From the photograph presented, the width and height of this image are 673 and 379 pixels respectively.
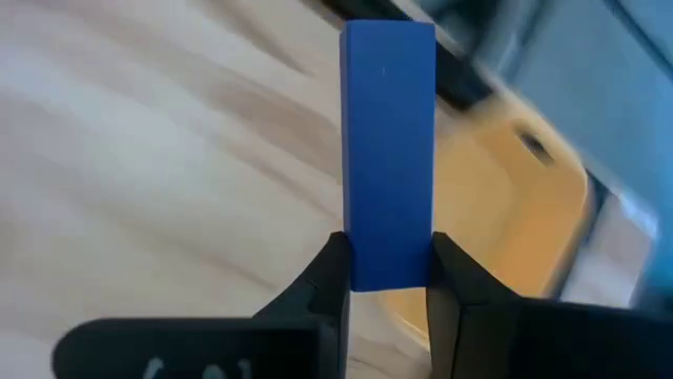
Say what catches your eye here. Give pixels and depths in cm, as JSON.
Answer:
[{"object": "dark blue block", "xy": [388, 138], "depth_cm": 8.9}, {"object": "yellow-orange tray", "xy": [515, 212], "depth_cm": 26.0}]

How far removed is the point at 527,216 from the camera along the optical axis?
0.833ft

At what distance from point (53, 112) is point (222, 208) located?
0.10 meters

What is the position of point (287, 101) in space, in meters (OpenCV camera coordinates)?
(-0.034, -0.058, 0.219)

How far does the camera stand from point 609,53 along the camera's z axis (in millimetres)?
330

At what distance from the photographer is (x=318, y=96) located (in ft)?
0.74

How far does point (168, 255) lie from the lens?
197 mm

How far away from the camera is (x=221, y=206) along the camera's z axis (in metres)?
0.21

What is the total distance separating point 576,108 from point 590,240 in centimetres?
12.5

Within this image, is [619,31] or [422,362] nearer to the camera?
[422,362]

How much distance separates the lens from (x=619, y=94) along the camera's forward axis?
13.24 inches

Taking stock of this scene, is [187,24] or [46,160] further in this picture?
[187,24]

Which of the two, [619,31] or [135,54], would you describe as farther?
[619,31]

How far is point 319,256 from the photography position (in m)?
0.09

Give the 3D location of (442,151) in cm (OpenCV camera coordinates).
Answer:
(7.0, -2.8, 23.4)

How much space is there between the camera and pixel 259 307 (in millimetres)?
216

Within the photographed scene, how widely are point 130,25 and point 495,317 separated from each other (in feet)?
0.74

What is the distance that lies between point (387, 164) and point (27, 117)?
7.72 inches
